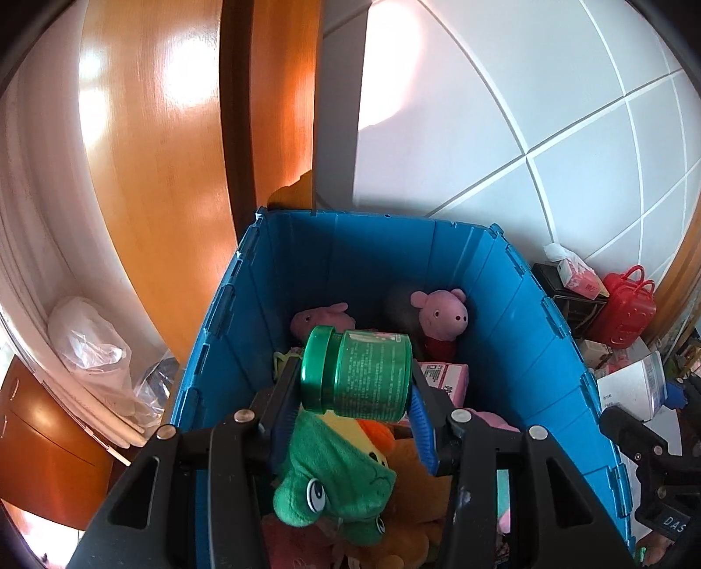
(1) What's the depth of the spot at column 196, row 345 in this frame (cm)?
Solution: ~20.9 cm.
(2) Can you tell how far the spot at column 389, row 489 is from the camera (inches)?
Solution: ~6.9 in.
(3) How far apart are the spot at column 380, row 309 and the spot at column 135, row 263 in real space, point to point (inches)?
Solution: ~20.4 in.
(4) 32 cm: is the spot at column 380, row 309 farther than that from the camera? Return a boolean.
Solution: True
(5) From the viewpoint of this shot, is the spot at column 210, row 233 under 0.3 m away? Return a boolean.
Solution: False
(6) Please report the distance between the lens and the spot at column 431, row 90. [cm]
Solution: ~35.6 cm.
